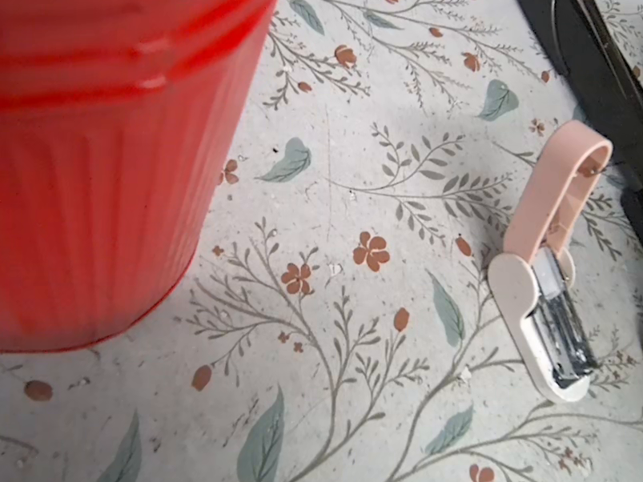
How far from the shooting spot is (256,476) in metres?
0.18

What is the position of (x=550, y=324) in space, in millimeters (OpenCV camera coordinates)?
(98, 33, 230)

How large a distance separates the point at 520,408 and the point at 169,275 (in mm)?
156

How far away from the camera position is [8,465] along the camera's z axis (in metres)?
0.16

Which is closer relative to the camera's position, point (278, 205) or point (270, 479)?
point (270, 479)

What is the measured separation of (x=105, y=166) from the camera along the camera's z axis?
3.05 inches

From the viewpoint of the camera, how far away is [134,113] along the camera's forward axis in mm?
68

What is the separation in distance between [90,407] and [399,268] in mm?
127

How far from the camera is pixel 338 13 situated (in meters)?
0.27

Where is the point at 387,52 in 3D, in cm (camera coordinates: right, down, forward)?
(3.4, -9.0, 27.1)

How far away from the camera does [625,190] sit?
0.30 meters

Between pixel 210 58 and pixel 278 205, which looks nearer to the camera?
pixel 210 58

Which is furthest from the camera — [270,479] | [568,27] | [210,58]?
[568,27]

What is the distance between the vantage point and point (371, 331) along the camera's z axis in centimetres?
21.7

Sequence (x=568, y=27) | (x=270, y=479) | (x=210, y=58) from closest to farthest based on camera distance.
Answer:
1. (x=210, y=58)
2. (x=270, y=479)
3. (x=568, y=27)

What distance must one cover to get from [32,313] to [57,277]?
0.03 metres

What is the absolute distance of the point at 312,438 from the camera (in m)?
0.20

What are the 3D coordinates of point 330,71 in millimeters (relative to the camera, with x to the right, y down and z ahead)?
(4, -75, 253)

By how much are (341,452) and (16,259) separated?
13.5 cm

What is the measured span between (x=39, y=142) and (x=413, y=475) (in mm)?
180

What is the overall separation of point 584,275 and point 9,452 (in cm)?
25.2

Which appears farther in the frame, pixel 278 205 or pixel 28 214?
pixel 278 205

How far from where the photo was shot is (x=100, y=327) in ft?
0.53
